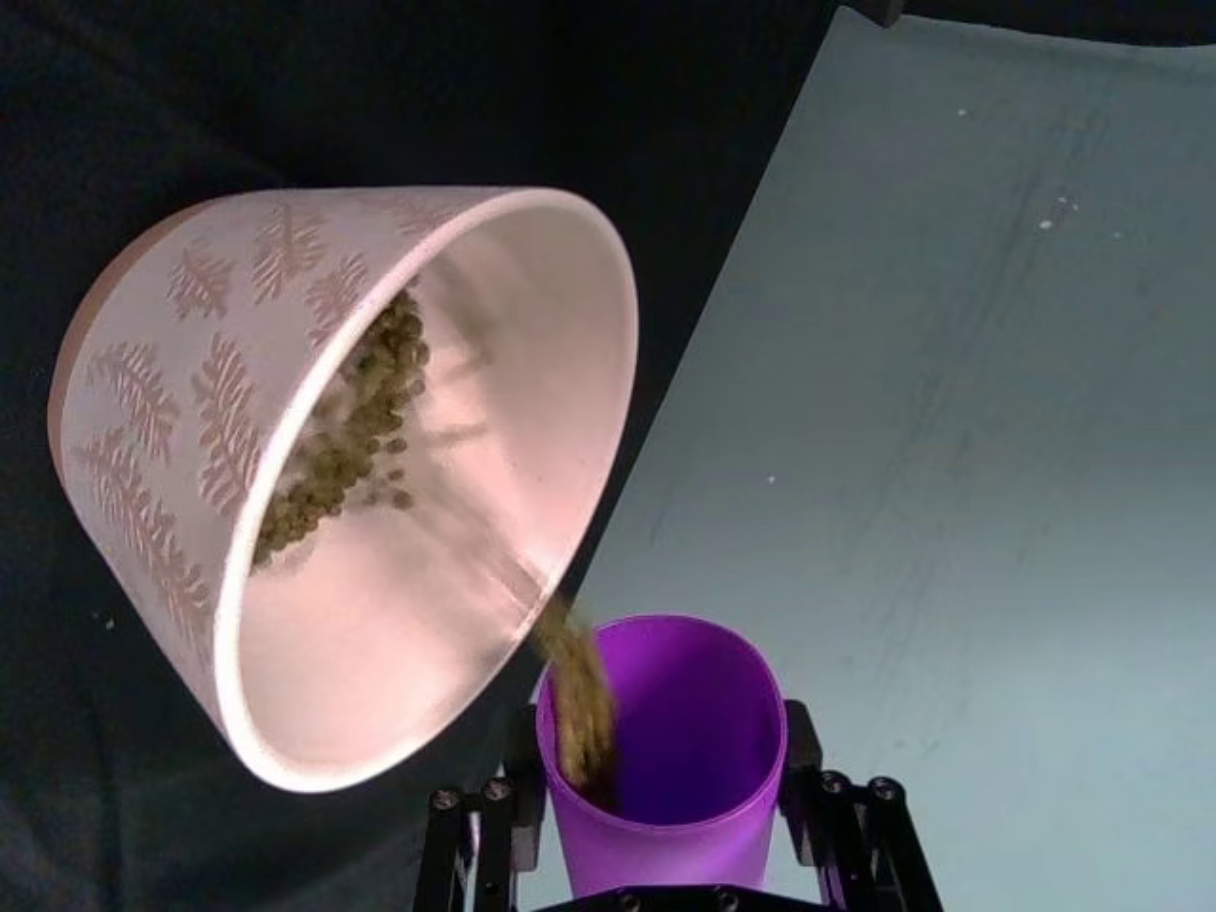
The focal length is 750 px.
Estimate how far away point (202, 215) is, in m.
0.144
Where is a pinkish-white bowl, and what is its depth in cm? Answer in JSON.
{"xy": [179, 447], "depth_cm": 11.1}
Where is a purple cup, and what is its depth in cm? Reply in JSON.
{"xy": [665, 751], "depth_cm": 17.0}
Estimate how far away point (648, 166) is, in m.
0.343
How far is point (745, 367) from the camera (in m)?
0.756
